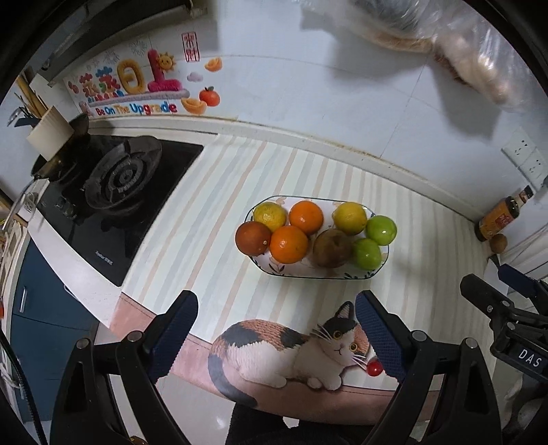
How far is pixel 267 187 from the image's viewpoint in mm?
445

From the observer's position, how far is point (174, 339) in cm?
7.8

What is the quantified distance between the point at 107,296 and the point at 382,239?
0.556 m

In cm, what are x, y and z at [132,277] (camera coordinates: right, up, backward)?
(-29.0, -9.1, -34.6)

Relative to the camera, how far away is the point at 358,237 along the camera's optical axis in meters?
0.373

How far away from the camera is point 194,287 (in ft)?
1.142

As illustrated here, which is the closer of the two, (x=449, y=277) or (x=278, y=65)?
(x=278, y=65)

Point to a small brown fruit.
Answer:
(498, 243)

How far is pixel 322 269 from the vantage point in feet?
1.166

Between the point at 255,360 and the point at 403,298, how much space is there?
302 mm

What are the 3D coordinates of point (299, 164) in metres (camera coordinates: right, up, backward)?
(0.057, 0.160, -0.476)

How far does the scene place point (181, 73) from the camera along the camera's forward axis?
36.8 cm

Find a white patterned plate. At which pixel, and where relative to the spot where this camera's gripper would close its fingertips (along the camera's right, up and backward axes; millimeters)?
[310,272], offset (59, -33, -219)

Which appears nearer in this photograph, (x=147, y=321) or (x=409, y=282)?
(x=147, y=321)

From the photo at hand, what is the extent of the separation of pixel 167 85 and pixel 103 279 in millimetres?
512

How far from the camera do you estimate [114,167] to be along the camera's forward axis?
0.442 metres

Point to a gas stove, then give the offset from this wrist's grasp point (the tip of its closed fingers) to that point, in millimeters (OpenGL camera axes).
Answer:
(120, 178), offset (-410, 179, -301)

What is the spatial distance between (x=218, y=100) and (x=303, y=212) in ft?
1.182

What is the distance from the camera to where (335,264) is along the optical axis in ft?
1.068

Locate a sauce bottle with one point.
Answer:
(501, 214)

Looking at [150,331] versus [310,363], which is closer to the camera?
[150,331]
